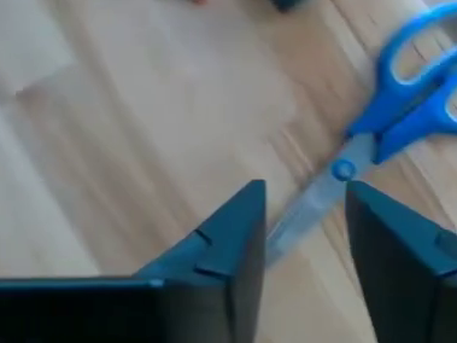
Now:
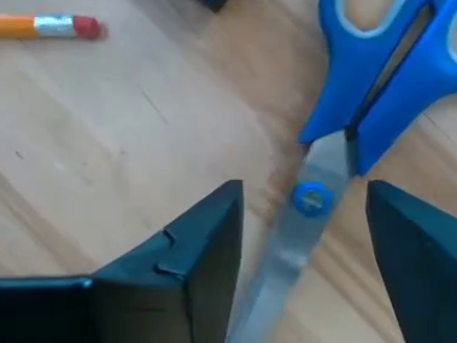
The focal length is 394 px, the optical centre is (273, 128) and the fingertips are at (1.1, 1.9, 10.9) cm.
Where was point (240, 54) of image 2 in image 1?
[290, 48]
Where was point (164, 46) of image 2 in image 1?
[243, 24]
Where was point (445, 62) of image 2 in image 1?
[441, 114]
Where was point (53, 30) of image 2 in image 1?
out of view
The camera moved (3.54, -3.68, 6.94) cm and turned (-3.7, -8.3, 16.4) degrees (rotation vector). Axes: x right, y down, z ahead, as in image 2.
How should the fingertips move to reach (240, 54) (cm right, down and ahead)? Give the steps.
In image 1: (290, 48)
Lens distortion: small
Corrected for the turn = (290, 48) rotated by (3.7, 8.3, -16.4) degrees = (320, 10)
Parallax in x = 320 - 240 = 80 px
Pixels from centre = 320 - 273 = 47 px
Depth = (focal length * move right - pixels from centre * move ahead) / parallax = (394 * 3.54 - 47 * 6.94) / 80 = (1394.76 - 326.18) / 80 = 1068.58 / 80 = 13.4 cm
Right of the camera = (x - centre x) * depth / focal length = (240 - 273) * 13.4 / 394 = -1.1 cm
Down from the camera = (y - centre y) * depth / focal length = (54 - 128) * 13.4 / 394 = -2.5 cm
From the fingertips = (right, down, depth) - fingertips = (-1.1, -2.5, 13.4) - (1.1, 1.9, 10.9) = (-2.2, -4.4, 2.5) cm
Would closing now pinch that exact spot? no
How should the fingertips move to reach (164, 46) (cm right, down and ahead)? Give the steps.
In image 1: (243, 24)
Lens distortion: small
Corrected for the turn = (243, 24) rotated by (3.7, 8.3, -16.4) degrees = (267, 2)
Parallax in x = 267 - 164 = 103 px
Pixels from centre = 267 - 273 = -6 px
Depth = (focal length * move right - pixels from centre * move ahead) / parallax = (394 * 3.54 - (-6) * 6.94) / 103 = (1394.76 - (-41.64)) / 103 = 1436.4 / 103 = 13.9 cm
Right of the camera = (x - centre x) * depth / focal length = (164 - 273) * 13.9 / 394 = -3.8 cm
Down from the camera = (y - centre y) * depth / focal length = (46 - 128) * 13.9 / 394 = -2.9 cm
From the fingertips = (right, down, depth) - fingertips = (-3.8, -2.9, 13.9) - (1.1, 1.9, 10.9) = (-4.9, -4.8, 3.0) cm
Would closing now pinch that exact spot? no
